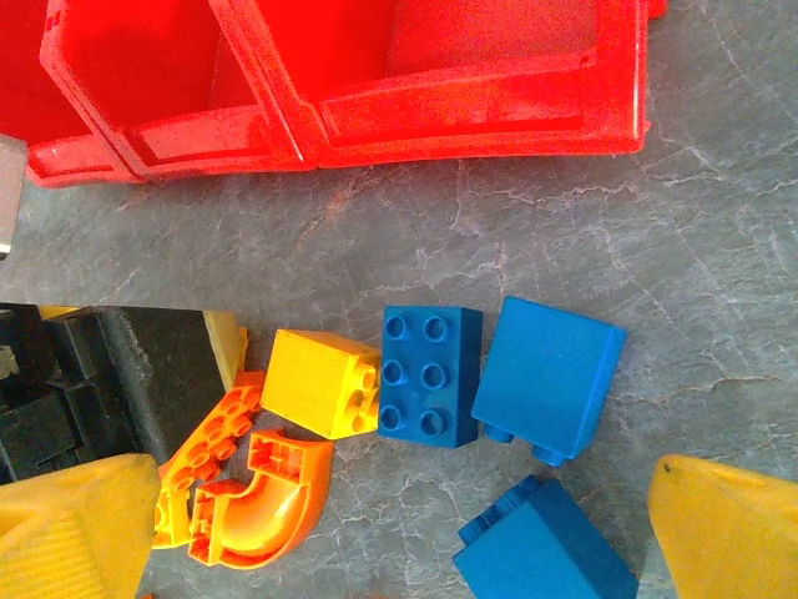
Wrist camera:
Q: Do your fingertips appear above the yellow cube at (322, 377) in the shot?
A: no
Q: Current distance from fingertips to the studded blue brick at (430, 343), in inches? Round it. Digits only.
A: 3
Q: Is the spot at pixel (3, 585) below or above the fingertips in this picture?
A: below
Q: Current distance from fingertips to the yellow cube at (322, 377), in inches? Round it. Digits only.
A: 4
